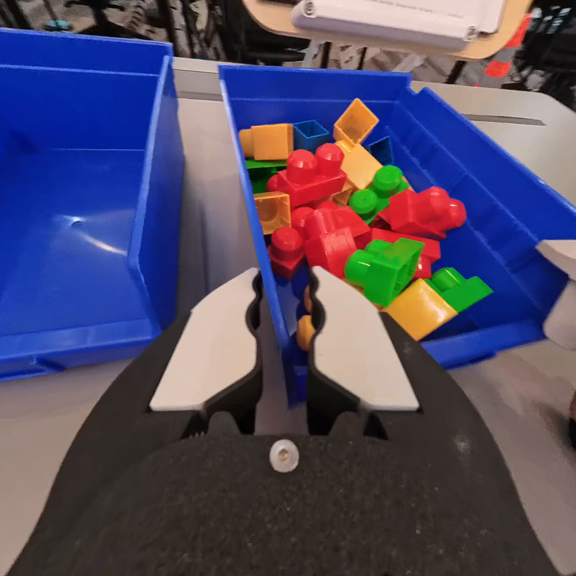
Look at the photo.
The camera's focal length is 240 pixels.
<question>The blue bin at column 311, row 87: less than 150 mm from camera? Write 1 for yes and 0 for no.</question>
<answer>0</answer>
<question>Find which of the surface at column 210, row 315 and the surface at column 57, row 175 lies farther from the camera.</question>
<answer>The surface at column 57, row 175</answer>
<question>Which is closer to the camera if you compare the surface at column 486, row 95 and the surface at column 140, row 222?</question>
<answer>The surface at column 140, row 222</answer>
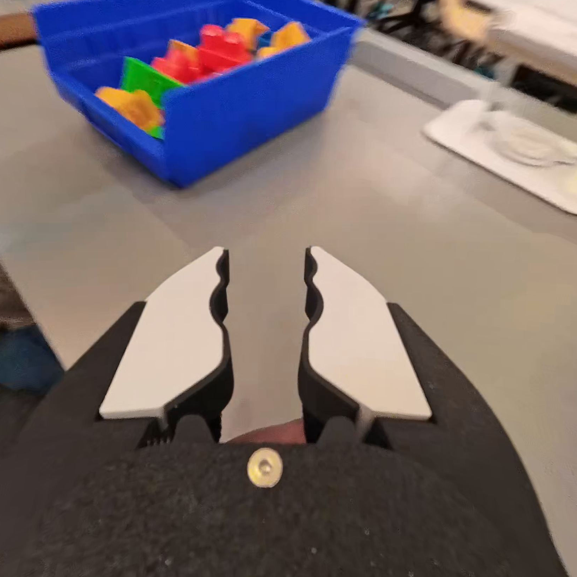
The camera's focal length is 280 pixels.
<question>The surface at column 552, row 484: less than 90 mm from camera? Write 1 for yes and 0 for no.</question>
<answer>0</answer>
<question>Find which of the bin at column 241, row 116 and the blocks at column 201, row 57 lies farther from the camera.</question>
<answer>The blocks</answer>
<question>Which is closer to the camera if you compare the surface at column 137, row 78 and the surface at column 309, row 483?</question>
<answer>The surface at column 309, row 483</answer>
